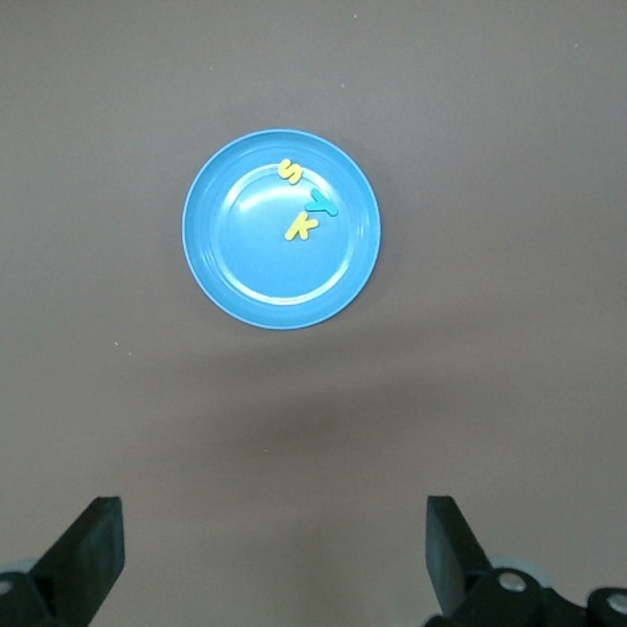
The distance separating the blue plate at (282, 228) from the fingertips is 393 millimeters.
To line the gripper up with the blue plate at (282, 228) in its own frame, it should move 17 millimeters to the left and 117 millimeters up.
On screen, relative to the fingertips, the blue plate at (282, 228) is higher.
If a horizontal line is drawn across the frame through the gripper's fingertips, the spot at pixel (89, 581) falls below it.
